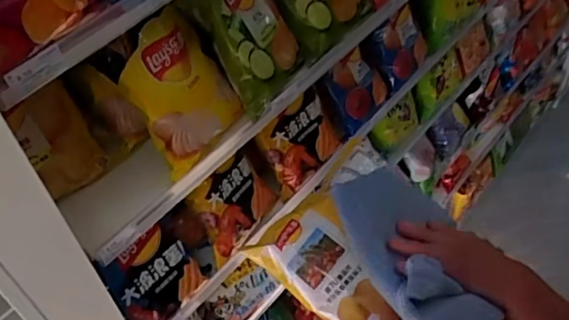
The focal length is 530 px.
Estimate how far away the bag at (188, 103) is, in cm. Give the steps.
Opposite edges: (140, 30), (213, 145)
Actual size ≈ 16.0 cm
Apparent size = √((213 - 140)² + (145 - 30)²) = 136 px
Distance from the camera = focal length × actual size / apparent size = 530 × 16.0 / 136 = 62.4 cm
